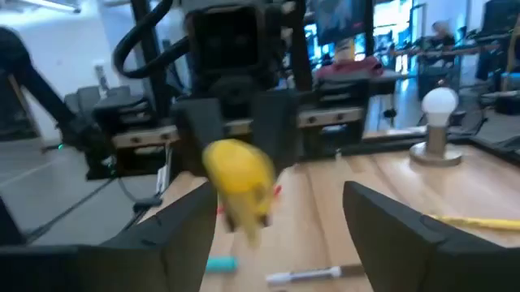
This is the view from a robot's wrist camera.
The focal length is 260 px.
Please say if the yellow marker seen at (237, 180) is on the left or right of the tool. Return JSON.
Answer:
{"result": "left"}
